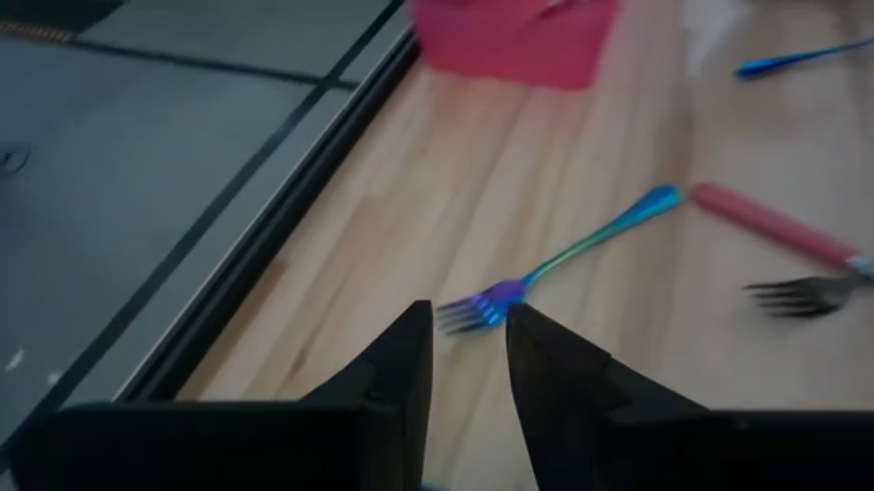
If a hook dragged the dark fork near (811, 298) horizontally until it reached the nearer side edge of the picture, would it move left or right? Answer in JSON. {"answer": "right"}
Which would a lidar pulse from the camera bounce back from sooner: the blue-handled fork near (754, 68) or the dark fork near (811, 298)? Answer in JSON. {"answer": "the dark fork"}
If the two objects were actually the same size, which would look smaller in the image, the dark fork near (811, 298) or the blue-handled fork near (754, 68)? Answer in JSON. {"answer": "the blue-handled fork"}
If you rotated the image a full 360 degrees, which side of the blue-teal fork near (474, 313) would the dark fork near (811, 298) be on, right or left? Answer in JSON. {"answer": "right"}
Would a gripper nudging the blue-handled fork near (754, 68) straight to the image's vertical midline push it right or left? Answer in JSON. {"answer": "left"}
In a horizontally flipped copy of this photo, which side would the blue-teal fork near (474, 313) be on compared with the blue-handled fork near (754, 68), right or left? Answer in JSON. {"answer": "right"}
